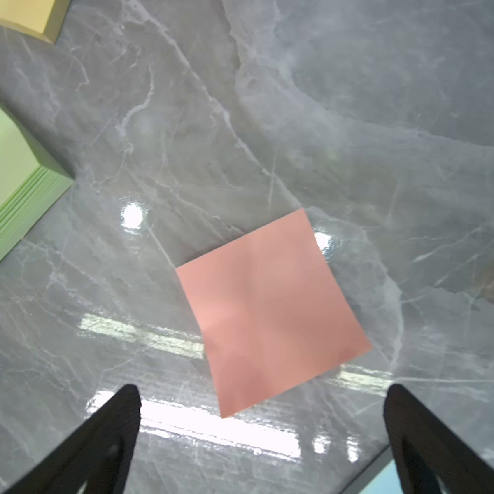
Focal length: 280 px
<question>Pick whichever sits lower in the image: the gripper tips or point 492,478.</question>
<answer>Point 492,478</answer>
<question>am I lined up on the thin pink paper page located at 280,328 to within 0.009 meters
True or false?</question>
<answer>False</answer>
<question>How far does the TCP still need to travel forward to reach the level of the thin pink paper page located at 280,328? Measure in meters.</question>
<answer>0.053 meters</answer>
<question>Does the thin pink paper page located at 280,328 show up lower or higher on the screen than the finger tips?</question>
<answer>Higher</answer>
